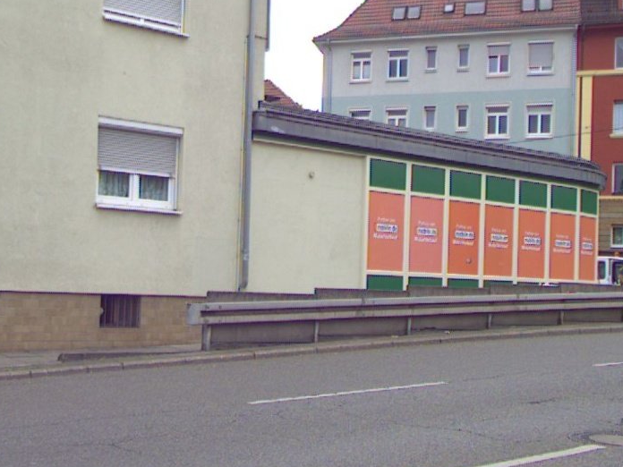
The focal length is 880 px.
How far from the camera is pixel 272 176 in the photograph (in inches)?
640

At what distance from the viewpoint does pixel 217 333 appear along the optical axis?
1315cm

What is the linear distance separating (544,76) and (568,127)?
3.04 metres

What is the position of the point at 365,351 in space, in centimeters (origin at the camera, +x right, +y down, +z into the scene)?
(75, 165, 1310)

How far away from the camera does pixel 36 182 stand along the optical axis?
13.0 meters

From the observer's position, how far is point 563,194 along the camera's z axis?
72.5 feet

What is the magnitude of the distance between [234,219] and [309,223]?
183cm

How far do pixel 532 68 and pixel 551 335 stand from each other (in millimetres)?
38197

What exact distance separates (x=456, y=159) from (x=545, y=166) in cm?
305

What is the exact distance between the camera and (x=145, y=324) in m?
14.4

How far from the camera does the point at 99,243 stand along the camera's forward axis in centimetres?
1377

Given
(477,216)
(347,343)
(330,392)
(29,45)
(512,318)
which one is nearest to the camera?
(330,392)

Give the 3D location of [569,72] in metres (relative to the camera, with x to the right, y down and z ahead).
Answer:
(13.93, -8.49, 51.53)

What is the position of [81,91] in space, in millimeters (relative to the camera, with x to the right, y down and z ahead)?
(-3627, -2170, 13602)

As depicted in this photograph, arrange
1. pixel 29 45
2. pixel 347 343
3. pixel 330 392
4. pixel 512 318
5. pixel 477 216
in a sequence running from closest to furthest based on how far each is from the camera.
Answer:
pixel 330 392 < pixel 29 45 < pixel 347 343 < pixel 512 318 < pixel 477 216

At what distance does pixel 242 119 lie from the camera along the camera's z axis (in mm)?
15682

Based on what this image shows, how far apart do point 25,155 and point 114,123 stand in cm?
173

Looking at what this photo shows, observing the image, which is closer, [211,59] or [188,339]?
[188,339]

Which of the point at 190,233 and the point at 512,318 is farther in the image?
the point at 512,318

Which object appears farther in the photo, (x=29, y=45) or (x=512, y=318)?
(x=512, y=318)

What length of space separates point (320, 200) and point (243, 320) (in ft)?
13.7

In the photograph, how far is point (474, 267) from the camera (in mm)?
19966

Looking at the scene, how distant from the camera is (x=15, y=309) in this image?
12.8 metres
